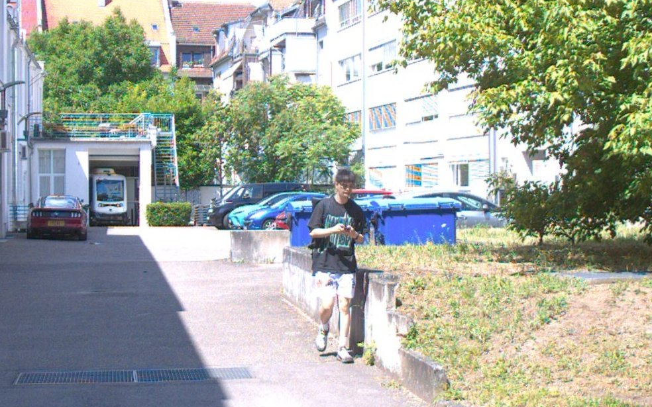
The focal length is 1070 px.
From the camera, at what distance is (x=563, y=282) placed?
9.87 meters

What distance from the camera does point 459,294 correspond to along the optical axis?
978 centimetres

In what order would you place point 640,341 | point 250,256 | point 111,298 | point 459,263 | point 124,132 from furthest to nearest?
1. point 124,132
2. point 250,256
3. point 111,298
4. point 459,263
5. point 640,341

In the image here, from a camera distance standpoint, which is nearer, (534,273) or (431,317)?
(431,317)

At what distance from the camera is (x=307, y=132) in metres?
56.7

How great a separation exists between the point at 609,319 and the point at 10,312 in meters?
8.34

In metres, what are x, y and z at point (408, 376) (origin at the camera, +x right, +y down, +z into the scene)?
(0.68, 1.37, 8.98)

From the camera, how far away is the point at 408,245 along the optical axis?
14.6 metres

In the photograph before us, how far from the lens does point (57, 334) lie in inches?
471

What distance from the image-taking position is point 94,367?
9.81 meters

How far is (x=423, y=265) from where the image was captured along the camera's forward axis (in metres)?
11.3

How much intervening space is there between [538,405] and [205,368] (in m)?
3.52

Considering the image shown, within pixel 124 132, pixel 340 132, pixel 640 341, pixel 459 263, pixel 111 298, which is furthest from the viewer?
pixel 124 132

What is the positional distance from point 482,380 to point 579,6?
3655mm

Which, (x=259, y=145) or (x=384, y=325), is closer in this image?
(x=384, y=325)

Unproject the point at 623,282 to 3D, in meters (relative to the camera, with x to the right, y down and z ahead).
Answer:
(2.60, 0.66, 9.62)

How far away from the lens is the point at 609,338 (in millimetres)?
8414

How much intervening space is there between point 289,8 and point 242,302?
211 feet

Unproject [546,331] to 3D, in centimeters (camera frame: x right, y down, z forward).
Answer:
(177, 98, 880)

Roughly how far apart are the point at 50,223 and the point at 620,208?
77.7 feet

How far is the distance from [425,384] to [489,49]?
3730 mm

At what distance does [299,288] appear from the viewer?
46.2 ft

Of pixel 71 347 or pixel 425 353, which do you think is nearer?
pixel 425 353
